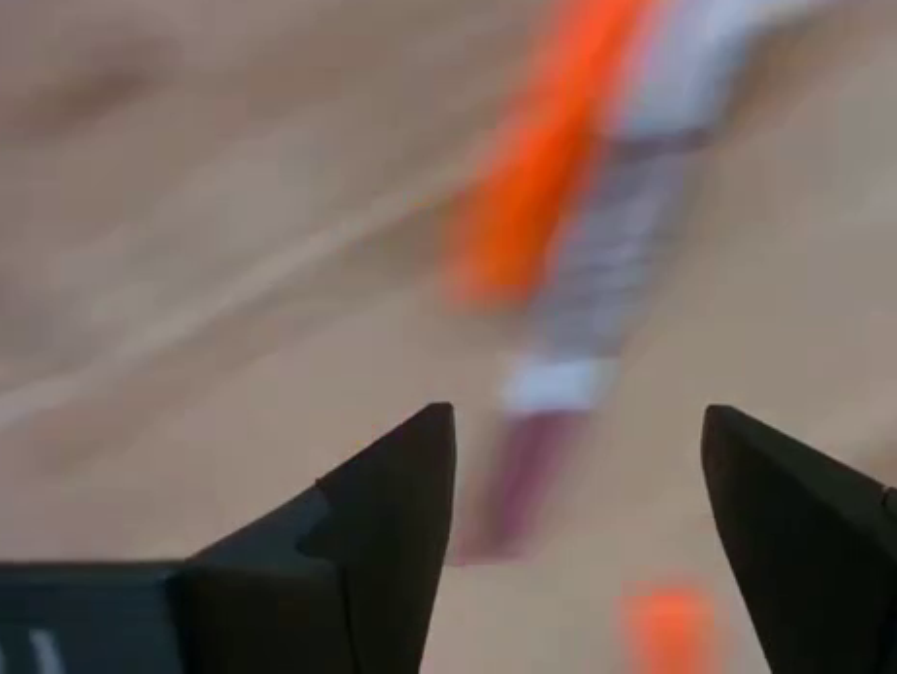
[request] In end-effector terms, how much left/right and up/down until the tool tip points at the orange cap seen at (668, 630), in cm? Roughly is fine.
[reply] right: 3, down: 9
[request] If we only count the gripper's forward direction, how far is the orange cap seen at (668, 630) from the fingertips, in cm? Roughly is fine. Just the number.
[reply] 5
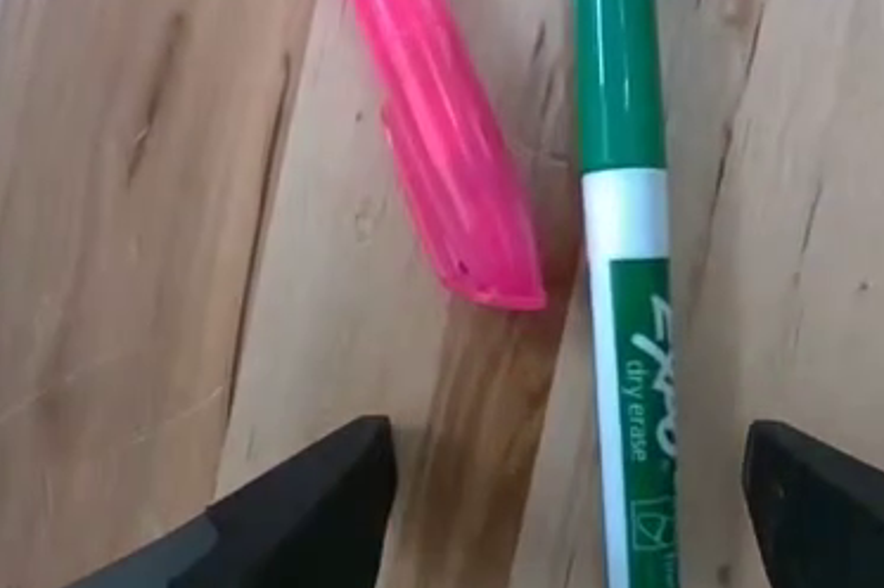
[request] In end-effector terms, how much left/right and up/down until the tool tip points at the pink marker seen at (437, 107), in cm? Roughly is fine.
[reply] left: 2, up: 5
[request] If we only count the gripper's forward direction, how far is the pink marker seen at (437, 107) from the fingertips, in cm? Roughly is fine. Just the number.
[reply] 1
